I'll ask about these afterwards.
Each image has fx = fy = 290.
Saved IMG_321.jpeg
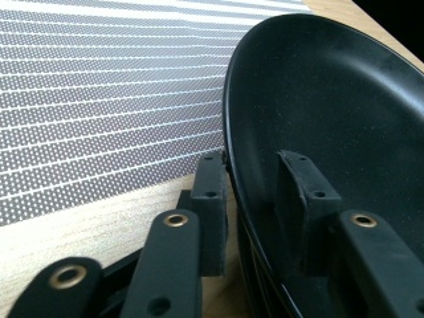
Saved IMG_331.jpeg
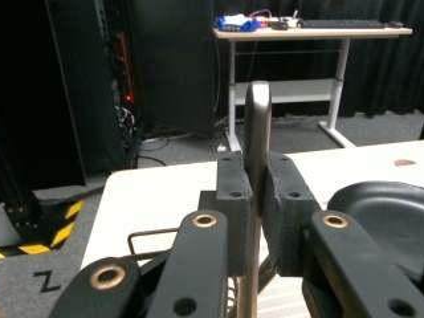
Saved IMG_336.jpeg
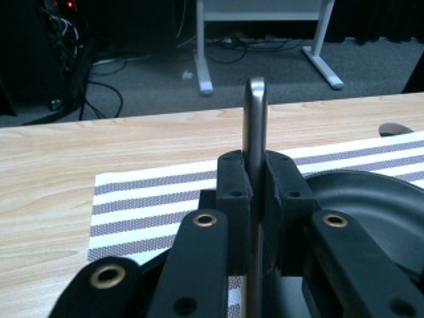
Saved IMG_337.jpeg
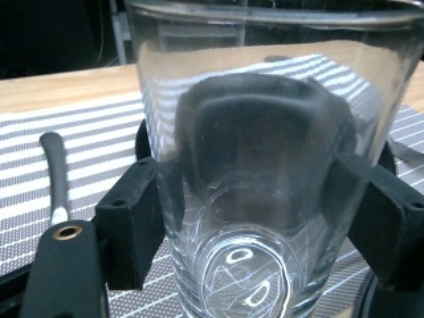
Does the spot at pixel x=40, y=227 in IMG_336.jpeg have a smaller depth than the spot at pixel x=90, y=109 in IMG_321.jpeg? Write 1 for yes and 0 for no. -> 0
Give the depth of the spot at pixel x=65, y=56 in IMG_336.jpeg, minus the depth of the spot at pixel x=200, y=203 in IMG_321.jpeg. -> 1268 millimetres
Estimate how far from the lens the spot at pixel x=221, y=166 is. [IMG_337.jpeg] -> 65 millimetres
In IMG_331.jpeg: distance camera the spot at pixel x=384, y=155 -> 553 millimetres
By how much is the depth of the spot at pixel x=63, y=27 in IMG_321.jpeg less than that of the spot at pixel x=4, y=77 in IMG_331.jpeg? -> 901 millimetres
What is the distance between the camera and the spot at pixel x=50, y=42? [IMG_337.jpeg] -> 1444 millimetres
